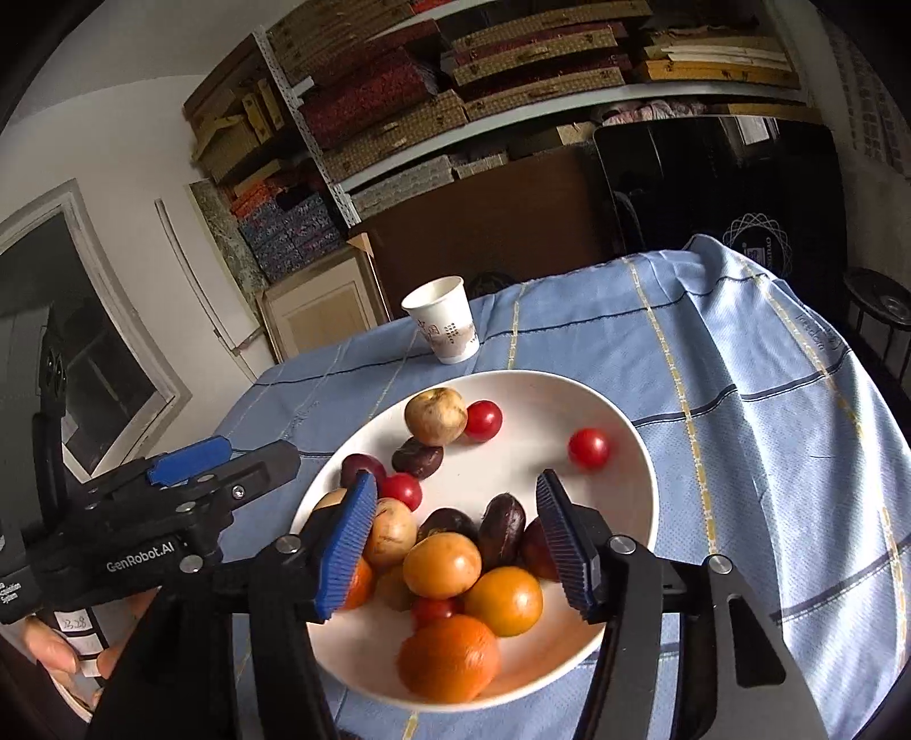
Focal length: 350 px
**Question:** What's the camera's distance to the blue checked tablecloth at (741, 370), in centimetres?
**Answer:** Around 22 cm.

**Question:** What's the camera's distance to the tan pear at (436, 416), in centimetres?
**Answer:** Around 25 cm.

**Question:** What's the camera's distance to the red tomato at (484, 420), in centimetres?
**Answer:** Around 27 cm.

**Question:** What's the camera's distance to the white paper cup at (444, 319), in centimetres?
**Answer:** Around 37 cm.

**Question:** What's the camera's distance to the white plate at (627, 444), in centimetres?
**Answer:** Around 19 cm.

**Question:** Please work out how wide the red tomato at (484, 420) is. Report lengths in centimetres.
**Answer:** 3 cm

